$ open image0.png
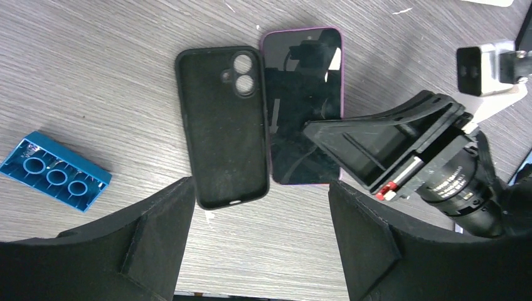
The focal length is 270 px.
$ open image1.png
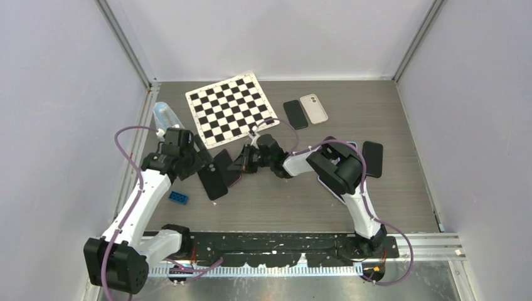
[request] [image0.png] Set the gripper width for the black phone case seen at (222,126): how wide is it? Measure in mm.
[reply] 78
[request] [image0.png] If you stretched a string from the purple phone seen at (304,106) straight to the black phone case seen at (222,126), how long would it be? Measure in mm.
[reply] 79
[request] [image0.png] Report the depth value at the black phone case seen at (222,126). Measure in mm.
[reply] 251
